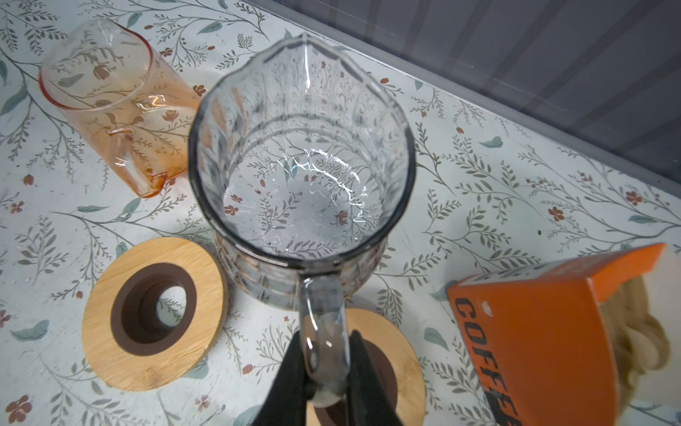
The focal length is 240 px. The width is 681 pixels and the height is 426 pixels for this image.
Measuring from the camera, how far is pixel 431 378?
7.61 inches

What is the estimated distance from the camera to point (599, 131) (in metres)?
0.284

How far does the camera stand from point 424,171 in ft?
0.833

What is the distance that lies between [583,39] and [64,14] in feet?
1.938

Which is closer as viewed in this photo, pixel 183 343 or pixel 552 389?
pixel 552 389

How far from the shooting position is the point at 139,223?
22.4cm

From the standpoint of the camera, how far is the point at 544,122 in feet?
1.000

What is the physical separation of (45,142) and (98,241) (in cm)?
12.6

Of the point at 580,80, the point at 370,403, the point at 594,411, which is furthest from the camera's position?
the point at 580,80

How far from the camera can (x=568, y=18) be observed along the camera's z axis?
0.733 feet

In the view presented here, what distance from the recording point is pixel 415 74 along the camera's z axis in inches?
12.01

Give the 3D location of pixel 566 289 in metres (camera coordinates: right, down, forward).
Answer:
(0.118, 0.038, 0.118)

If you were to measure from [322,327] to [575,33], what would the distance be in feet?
1.125

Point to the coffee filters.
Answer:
[639,332]

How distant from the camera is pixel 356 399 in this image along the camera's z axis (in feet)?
0.213

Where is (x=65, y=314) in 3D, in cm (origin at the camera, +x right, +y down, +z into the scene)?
(-21.8, 8.4, 19.8)

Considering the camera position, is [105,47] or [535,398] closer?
[535,398]

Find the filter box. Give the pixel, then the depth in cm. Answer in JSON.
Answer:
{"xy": [544, 332], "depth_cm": 13.3}

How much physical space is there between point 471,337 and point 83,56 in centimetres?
37.1
